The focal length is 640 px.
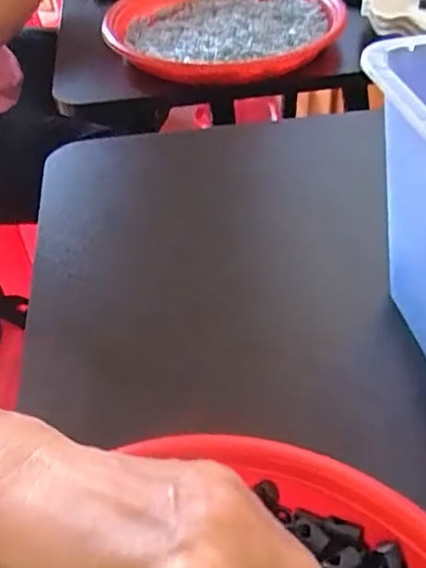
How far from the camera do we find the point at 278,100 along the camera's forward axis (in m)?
0.604

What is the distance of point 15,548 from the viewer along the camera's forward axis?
0.203m

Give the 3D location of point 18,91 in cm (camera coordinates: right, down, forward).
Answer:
(-31.1, -30.7, 98.6)

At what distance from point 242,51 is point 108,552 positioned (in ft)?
1.627

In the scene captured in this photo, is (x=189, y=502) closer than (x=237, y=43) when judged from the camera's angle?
Yes

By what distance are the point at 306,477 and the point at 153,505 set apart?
0.096 metres

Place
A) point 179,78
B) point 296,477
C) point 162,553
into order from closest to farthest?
point 162,553
point 296,477
point 179,78

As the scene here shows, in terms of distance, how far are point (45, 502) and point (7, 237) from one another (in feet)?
3.067

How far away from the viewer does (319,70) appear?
60.2cm

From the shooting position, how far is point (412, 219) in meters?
0.317

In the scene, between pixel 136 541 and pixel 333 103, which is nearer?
pixel 136 541

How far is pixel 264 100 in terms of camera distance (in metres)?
0.602

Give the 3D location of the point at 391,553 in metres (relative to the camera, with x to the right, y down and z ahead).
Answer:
(0.069, 0.103, 0.262)

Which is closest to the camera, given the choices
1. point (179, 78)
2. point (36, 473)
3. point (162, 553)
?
point (162, 553)

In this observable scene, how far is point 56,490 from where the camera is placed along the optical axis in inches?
8.50

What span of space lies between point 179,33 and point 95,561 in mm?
564

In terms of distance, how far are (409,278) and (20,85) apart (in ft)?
2.774

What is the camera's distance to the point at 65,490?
0.215 metres

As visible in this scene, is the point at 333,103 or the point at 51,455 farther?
the point at 333,103

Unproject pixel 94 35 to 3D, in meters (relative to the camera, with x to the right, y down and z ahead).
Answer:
(-0.135, -0.284, 0.703)

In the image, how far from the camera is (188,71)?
0.565 metres

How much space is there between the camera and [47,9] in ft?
7.479

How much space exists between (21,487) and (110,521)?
0.114 feet
